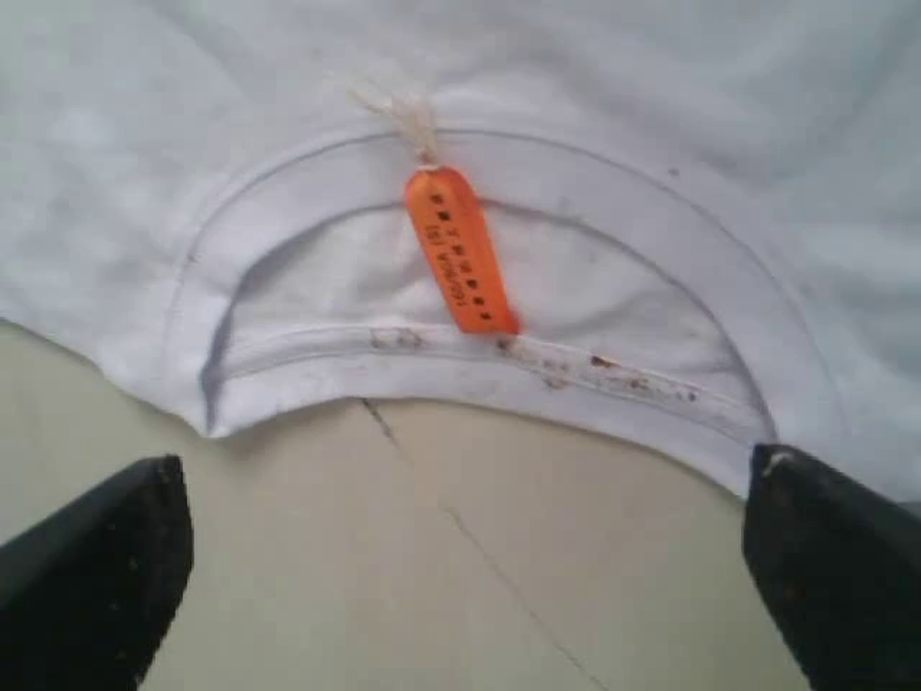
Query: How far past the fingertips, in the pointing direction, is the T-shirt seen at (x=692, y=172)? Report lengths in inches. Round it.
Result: Around 3 in to go.
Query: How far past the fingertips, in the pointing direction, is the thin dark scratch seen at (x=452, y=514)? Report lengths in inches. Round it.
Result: Around 4 in to go.
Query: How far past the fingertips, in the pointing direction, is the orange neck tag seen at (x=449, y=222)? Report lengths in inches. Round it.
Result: Around 3 in to go.
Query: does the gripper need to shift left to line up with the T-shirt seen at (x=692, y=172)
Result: No.
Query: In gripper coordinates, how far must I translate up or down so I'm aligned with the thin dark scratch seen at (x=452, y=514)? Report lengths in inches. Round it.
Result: Move 3 in down.
